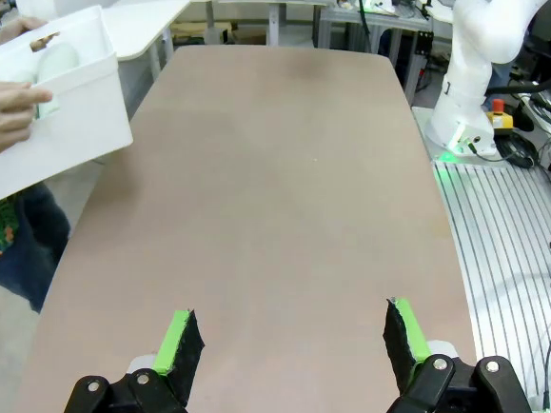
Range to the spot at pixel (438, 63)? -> Roughly 290.7 cm
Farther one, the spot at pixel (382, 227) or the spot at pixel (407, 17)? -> The spot at pixel (407, 17)
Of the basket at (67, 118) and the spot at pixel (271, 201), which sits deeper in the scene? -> The spot at pixel (271, 201)
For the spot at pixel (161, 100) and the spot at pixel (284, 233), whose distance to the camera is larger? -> The spot at pixel (161, 100)
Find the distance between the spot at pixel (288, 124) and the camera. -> Roughly 67.6 cm
